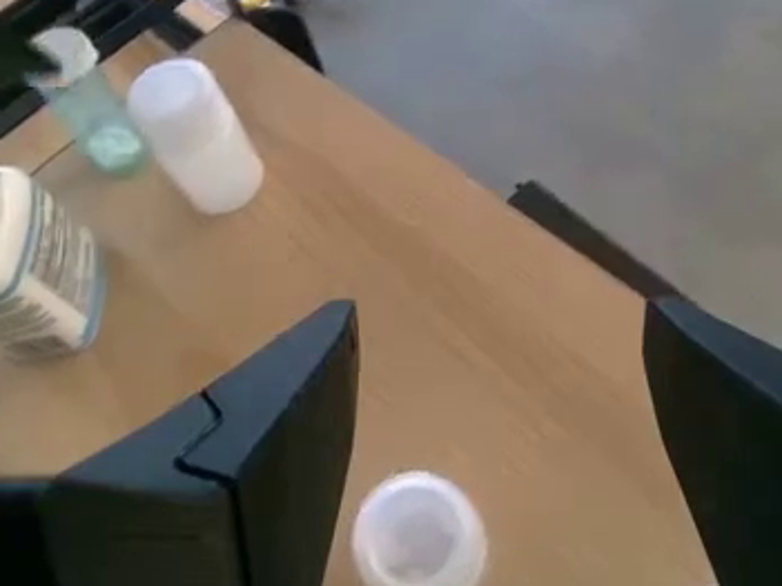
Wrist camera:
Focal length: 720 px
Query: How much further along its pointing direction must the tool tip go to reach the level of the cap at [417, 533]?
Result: around 4.1 cm
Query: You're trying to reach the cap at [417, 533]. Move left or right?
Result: left
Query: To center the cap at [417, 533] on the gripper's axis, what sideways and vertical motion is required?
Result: 1.7 cm to the left, 8.2 cm down
